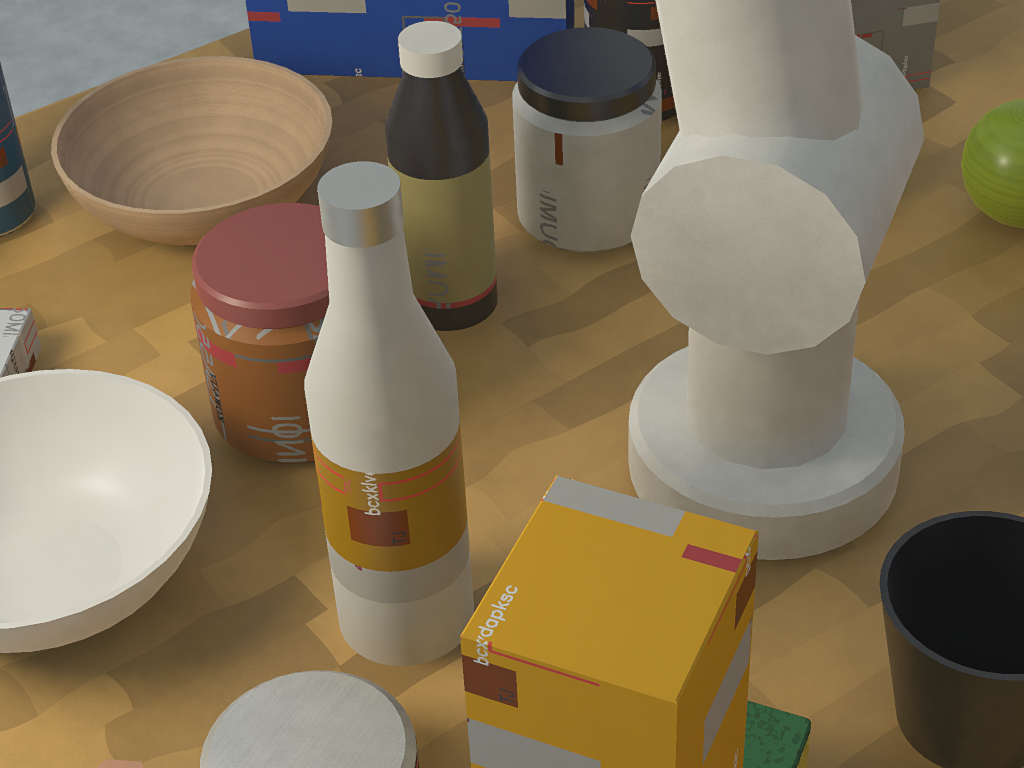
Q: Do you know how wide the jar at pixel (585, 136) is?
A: About 3.0in, judging by the image.
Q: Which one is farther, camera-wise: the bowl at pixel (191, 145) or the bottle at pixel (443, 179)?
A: The bowl is deeper.
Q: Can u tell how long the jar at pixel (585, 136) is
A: I'd say 4.7in.
